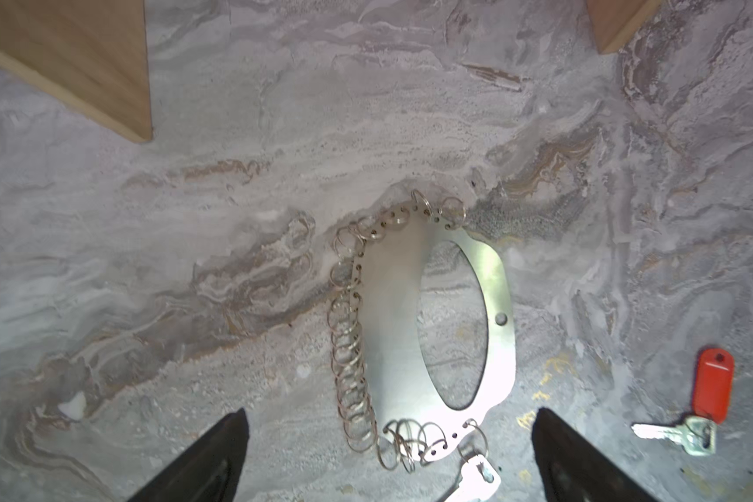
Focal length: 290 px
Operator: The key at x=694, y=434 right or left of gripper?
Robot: right
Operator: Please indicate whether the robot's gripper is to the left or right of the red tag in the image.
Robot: left
